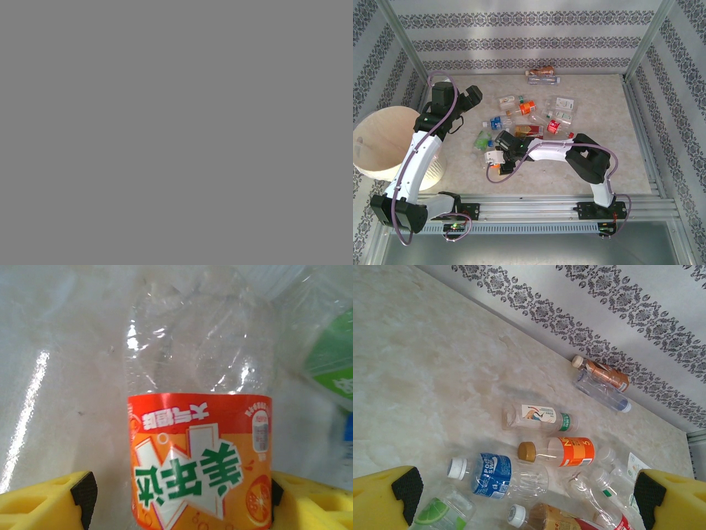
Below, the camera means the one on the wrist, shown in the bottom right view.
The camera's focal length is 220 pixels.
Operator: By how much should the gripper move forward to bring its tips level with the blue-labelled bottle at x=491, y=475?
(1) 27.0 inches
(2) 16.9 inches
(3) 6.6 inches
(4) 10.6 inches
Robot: 3
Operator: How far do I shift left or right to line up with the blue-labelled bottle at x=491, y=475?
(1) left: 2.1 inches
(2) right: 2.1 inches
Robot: 1
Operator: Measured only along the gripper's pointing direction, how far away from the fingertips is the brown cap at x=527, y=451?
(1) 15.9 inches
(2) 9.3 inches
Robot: 2
